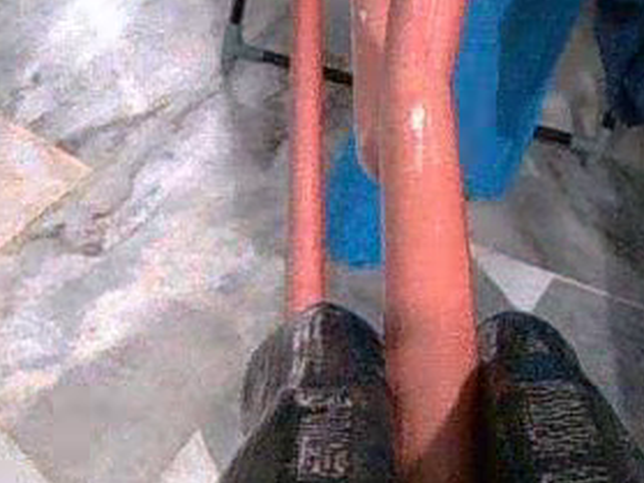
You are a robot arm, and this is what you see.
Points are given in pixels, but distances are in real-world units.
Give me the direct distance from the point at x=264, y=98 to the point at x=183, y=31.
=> 171mm
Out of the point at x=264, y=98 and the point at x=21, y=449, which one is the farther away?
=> The point at x=264, y=98
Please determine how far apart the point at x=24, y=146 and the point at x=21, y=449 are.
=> 423mm
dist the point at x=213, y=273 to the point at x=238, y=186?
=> 156mm
